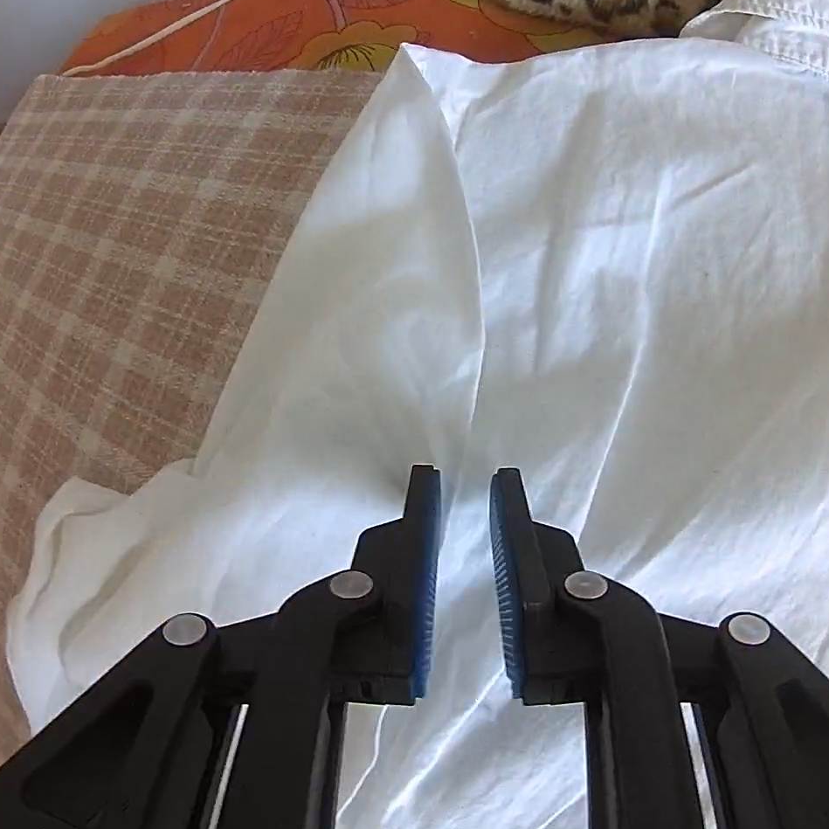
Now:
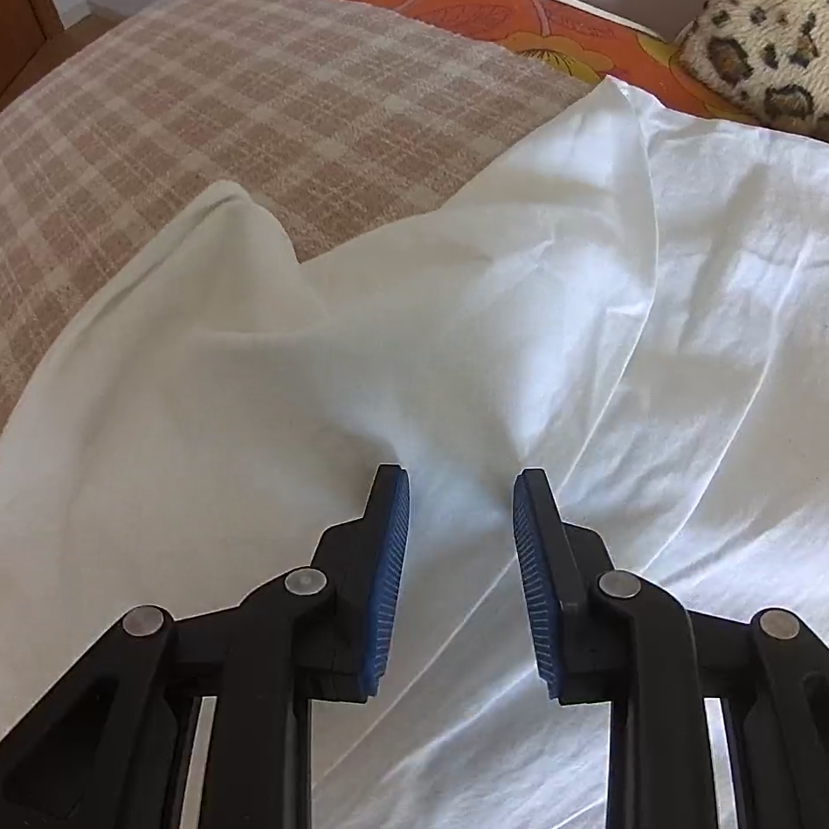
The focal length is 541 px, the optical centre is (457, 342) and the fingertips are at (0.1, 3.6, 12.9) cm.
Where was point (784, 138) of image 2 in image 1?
[614, 50]
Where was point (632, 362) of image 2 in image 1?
[477, 414]
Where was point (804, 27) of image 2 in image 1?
out of view
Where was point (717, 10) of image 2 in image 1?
out of view
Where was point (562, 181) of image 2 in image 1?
[365, 224]
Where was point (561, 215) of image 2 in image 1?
[369, 274]
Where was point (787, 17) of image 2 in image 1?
out of view
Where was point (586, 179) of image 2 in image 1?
[391, 210]
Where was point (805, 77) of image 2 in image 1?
out of view
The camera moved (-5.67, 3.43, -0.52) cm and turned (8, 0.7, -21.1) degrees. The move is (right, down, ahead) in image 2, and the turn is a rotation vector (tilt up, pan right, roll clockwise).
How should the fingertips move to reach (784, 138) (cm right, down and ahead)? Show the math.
Same point in image 1: (614, 50)
Lens distortion: too large to triangulate
Estimated depth ≈ 19.5 cm
Right of the camera ≈ 14.5 cm
Down from the camera ≈ -9.0 cm
Offset = (right, down, depth) - fingertips = (14.5, -9.0, 19.5) - (0.1, 3.6, 12.9) = (14.4, -12.6, 6.6) cm
Would the fingertips close on that exact spot? no
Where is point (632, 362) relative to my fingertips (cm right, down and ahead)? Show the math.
Same point in image 1: (477, 414)
Lens distortion: small
Without the rotation = (477, 414) rotated by (-8, -0.7, 21.1) degrees = (429, 492)
Disparity in x = 429 - 632 = -203 px
Pixels from centre = 429 - 457 = -28 px
Depth = (focal length × move right - pixels from centre × move ahead) / disparity = (541 × (-5.67) - (-28) × (-0.52)) / (-203) = (-3067.47 - 14.56) / (-203) = -3082.03 / (-203) = 15.2 cm
Right of the camera ≈ 5.1 cm
Down from the camera ≈ 0.6 cm
Offset = (right, down, depth) - fingertips = (5.1, 0.6, 15.2) - (0.1, 3.6, 12.9) = (5.0, -3.0, 2.3) cm
Would the fingertips close on that exact spot? no
